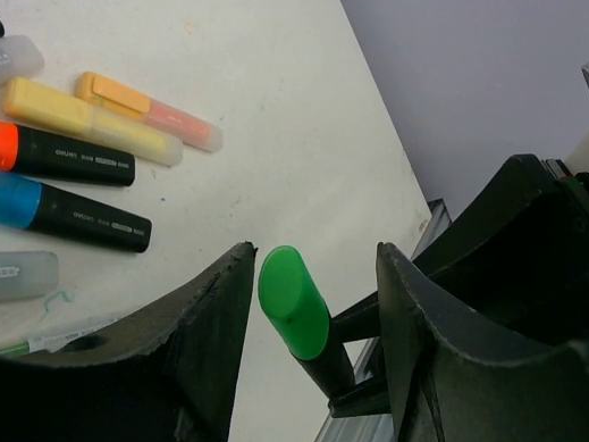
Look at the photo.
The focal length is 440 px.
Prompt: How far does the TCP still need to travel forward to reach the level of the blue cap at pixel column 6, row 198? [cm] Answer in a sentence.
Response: Counting only the direction the gripper points, the blue cap at pixel column 6, row 198 is ahead of the jaw tips by 6.4 cm.

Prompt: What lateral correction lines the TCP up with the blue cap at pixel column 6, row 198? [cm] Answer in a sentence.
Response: The lateral offset of the blue cap at pixel column 6, row 198 from the gripper fingertips is 16.8 cm to the left.

